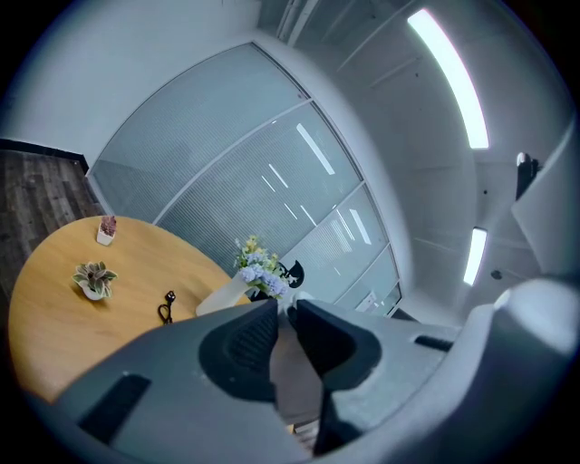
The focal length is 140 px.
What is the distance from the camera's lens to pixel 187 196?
0.988 meters

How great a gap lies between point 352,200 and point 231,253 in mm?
1443

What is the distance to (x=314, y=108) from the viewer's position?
1.155 metres

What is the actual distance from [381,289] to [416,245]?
1292 mm

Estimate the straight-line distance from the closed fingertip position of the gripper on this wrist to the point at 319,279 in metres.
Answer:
1.595

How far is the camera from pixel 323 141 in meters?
1.259

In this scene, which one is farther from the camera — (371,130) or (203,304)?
(371,130)

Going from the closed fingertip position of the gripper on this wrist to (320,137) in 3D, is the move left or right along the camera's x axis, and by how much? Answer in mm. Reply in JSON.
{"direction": "right", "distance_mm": 313}

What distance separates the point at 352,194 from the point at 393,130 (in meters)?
1.414

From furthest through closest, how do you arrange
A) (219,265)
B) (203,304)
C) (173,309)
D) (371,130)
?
1. (371,130)
2. (219,265)
3. (203,304)
4. (173,309)

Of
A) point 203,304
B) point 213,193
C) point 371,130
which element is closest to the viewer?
point 203,304

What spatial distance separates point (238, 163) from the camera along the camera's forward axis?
3.512ft

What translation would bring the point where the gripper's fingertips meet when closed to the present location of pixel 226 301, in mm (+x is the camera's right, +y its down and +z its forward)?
(-222, 182, 298)

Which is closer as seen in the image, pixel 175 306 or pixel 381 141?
pixel 175 306

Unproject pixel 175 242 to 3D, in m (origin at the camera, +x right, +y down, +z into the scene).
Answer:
(-0.583, 0.055, 0.579)

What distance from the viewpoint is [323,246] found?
4.911 ft

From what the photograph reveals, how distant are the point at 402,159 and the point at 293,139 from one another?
1.873 meters

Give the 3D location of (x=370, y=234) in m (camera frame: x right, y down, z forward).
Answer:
(1.104, 0.036, 1.711)

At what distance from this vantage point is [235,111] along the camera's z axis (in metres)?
0.942

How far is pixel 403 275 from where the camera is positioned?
7.780ft

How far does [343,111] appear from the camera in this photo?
126.1 centimetres

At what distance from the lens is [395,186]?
1741 mm

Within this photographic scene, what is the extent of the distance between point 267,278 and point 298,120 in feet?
4.781

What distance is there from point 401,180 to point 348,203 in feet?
4.117

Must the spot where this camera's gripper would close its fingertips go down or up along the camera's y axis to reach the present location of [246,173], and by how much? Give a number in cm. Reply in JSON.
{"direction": "up", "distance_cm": 56.2}

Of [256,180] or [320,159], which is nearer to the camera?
[256,180]

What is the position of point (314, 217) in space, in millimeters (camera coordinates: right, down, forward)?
(264, -153, 1399)
